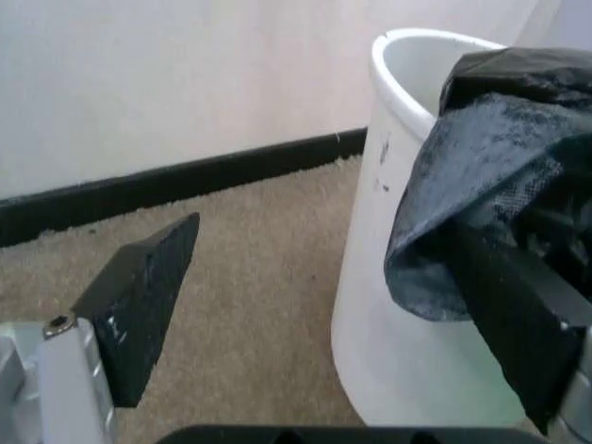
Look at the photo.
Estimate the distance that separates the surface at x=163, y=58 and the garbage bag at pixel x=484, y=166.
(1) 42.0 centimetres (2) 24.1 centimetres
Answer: 1
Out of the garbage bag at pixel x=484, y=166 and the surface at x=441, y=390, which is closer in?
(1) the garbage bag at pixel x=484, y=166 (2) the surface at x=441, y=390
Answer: 1
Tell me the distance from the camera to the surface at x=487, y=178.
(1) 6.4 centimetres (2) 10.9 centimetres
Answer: 2
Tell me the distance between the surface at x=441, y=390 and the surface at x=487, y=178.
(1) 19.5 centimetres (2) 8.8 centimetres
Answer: 1
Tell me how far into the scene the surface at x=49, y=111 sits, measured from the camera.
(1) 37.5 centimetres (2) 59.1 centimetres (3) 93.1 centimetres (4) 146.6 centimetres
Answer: 1
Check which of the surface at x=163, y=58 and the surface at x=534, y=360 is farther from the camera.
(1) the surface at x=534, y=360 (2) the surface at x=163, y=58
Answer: 2
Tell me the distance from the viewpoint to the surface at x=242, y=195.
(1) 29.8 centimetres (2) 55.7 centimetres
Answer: 2
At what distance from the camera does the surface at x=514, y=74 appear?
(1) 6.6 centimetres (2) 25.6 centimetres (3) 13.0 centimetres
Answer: 3
